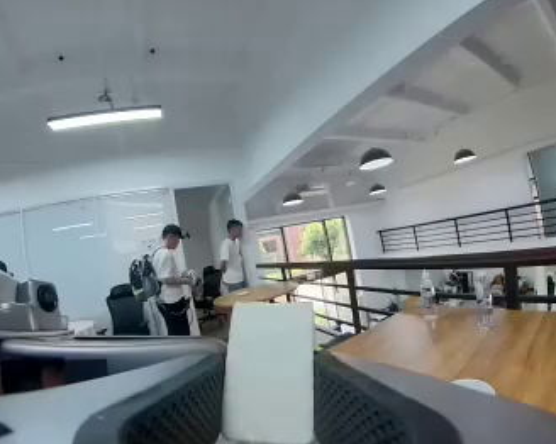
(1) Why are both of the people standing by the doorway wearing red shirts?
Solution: Their shirts are white, not red.
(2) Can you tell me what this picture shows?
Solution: It shows a bright upper-level office area with two people standing near a round table, wooden tabletops, a dark railing, and a gripper holding a pale block in the foreground.
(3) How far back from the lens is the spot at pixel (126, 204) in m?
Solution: 3.21 m
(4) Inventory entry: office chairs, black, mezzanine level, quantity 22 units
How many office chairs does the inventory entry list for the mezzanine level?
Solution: The entry lists 22 units.
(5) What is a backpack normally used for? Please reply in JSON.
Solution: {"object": "backpack", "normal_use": "carrying belongings on the back"}
